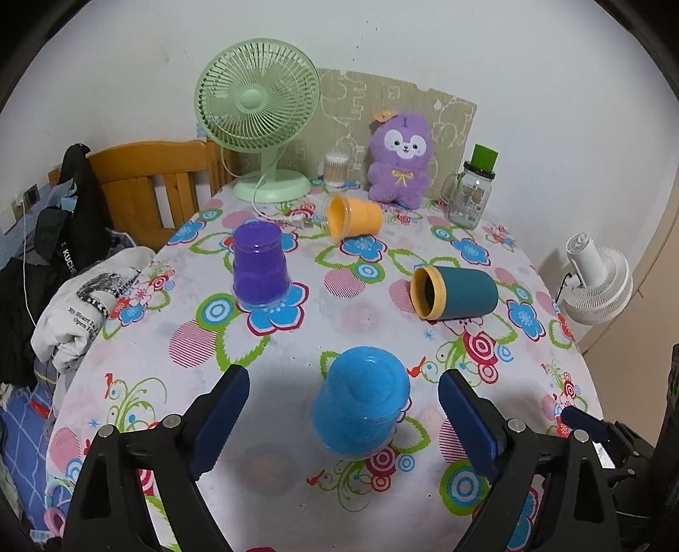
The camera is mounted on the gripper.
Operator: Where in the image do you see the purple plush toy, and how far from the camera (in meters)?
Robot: (401, 161), 0.480 meters
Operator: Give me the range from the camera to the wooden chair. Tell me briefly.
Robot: Around 0.576 meters.
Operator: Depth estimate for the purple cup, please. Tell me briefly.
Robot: Approximately 0.257 meters.
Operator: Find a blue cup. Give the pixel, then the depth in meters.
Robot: (361, 404), 0.145 meters
